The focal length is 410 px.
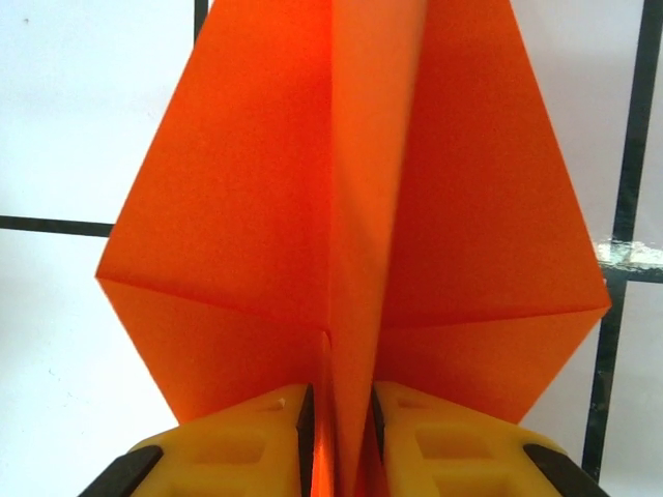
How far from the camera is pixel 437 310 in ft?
0.287

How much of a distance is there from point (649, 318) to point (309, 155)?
8.1cm

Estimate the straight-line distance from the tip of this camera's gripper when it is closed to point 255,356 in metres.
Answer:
0.022

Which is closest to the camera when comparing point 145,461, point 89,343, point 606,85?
point 145,461

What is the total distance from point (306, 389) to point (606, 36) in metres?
0.096

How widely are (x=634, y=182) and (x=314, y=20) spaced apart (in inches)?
3.02

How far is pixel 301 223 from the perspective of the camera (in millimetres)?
93

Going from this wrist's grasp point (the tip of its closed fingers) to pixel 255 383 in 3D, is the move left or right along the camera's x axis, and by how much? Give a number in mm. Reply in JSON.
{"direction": "left", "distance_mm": 20}

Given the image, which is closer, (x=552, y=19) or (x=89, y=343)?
(x=552, y=19)

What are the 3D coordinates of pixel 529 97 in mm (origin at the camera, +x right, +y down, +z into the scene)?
(41, -32, 84)

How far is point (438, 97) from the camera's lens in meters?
0.086

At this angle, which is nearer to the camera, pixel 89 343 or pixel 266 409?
pixel 266 409

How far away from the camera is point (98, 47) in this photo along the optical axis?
110 millimetres

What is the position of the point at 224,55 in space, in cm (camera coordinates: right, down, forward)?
(-2.4, -4.5, 9.2)

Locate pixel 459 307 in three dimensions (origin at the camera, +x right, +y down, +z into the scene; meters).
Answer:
(0.027, 0.012, 0.087)

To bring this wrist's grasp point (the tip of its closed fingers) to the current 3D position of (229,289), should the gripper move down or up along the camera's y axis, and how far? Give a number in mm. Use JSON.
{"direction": "up", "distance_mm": 26}

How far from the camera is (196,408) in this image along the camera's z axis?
3.83 inches

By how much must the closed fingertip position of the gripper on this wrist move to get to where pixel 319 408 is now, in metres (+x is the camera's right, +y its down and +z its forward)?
(-0.005, 0.001, 0.000)

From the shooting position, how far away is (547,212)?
8.5 cm

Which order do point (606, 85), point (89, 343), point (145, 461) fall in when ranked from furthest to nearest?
point (89, 343) → point (606, 85) → point (145, 461)

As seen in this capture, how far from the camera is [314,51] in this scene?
0.295 feet

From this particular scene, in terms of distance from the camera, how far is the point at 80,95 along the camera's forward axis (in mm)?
113

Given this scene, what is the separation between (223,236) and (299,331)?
2.8 cm

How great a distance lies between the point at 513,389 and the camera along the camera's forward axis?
0.089 meters

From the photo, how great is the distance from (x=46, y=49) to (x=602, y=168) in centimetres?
14.6

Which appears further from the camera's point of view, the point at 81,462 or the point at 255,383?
the point at 81,462

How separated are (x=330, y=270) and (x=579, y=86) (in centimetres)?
6.6
